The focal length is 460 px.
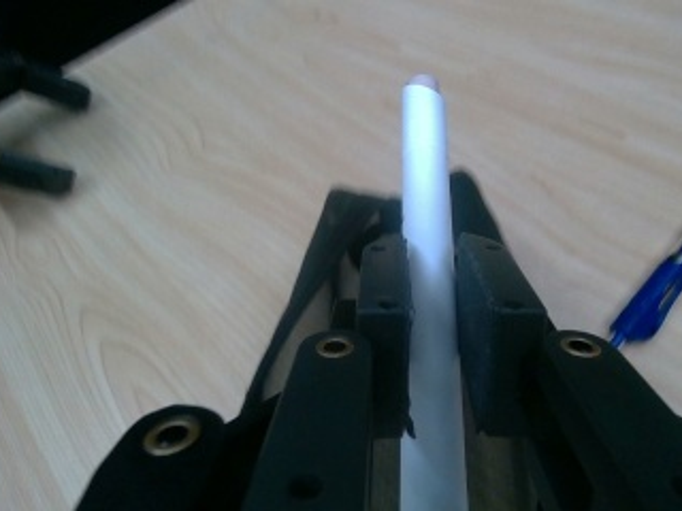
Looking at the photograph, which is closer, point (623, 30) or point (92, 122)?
point (623, 30)

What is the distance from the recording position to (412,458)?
3.52 inches

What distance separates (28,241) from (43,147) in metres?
0.096

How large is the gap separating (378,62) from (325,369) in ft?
1.053

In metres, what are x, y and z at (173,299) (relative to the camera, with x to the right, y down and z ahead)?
(-0.090, 0.024, 0.261)

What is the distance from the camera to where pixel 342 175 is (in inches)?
11.27

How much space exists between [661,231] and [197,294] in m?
0.244

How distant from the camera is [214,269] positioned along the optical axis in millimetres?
267

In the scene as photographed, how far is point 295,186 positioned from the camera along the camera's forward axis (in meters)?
0.290

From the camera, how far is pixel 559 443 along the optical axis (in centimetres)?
6.4

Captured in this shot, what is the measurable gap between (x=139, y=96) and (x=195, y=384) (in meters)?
0.261

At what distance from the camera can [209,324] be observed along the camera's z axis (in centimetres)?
24.6

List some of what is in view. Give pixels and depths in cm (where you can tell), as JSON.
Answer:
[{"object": "black pencil case", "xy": [325, 243]}, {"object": "white pen", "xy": [425, 201], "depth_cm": 11.9}]

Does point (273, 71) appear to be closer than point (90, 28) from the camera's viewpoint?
Yes

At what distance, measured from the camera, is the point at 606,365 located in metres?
0.064

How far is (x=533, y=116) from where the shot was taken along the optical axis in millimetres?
280

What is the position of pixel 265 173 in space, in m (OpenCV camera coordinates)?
(-0.047, -0.052, 0.302)

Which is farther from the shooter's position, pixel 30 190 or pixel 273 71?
pixel 273 71
